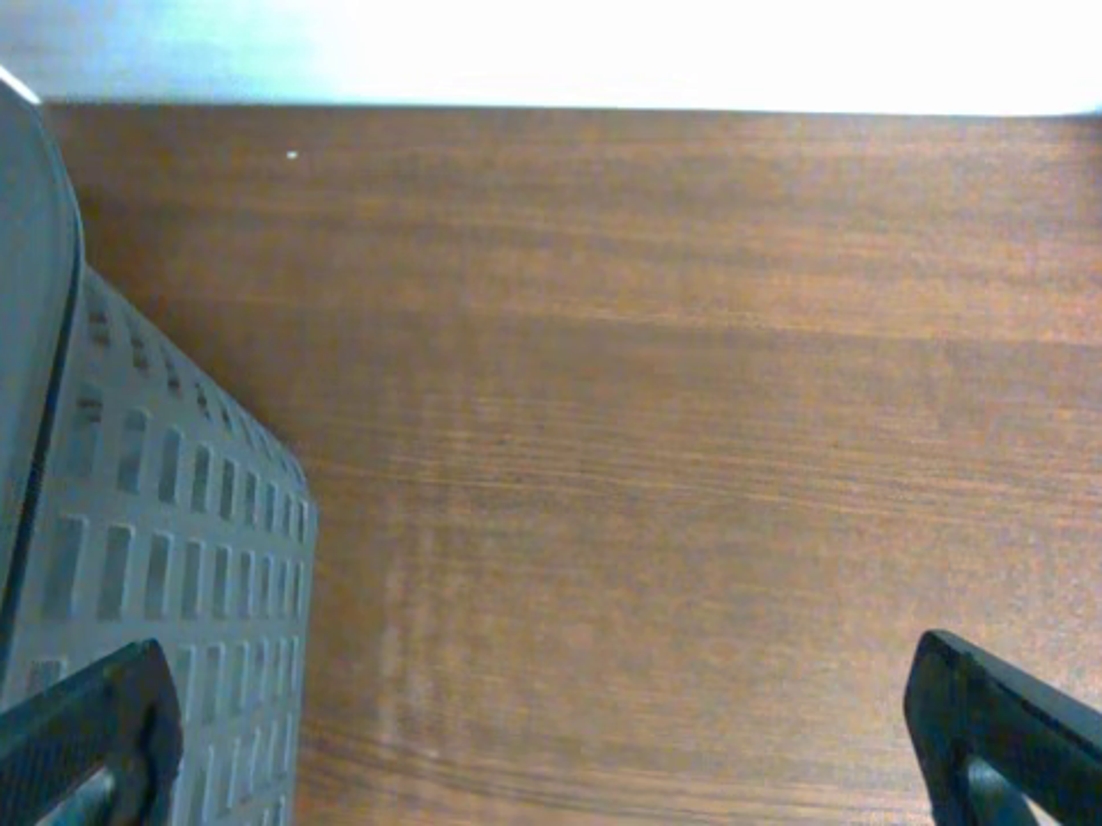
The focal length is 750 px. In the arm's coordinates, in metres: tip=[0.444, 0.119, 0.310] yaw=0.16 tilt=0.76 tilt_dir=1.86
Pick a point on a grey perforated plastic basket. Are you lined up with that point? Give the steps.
Grey perforated plastic basket: at (63, 508)
Going straight down, the gripper lands at: (612, 651)
Gap right in the picture ≈ -0.135 m
Gap up in the picture ≈ 0.035 m
Picture right, in the arm's axes = (cos(yaw), sin(yaw)) = (cos(0.16), sin(0.16)) = (0.987, 0.159)
Picture up, in the arm's axes = (-sin(yaw), cos(yaw)) = (-0.159, 0.987)
Move = gap right · picture right + gap up · picture up = -0.135 · (0.987, 0.159) + 0.035 · (-0.159, 0.987) = (-0.139, 0.013) m
New position = tip + move = (0.444, 0.119) + (-0.139, 0.013) = (0.305, 0.132) m
Length of the move = √((-0.139)² + 0.013²) = 0.140 m
Lined up (within 0.02 m)? 0.140 ≥ 0.02, so no
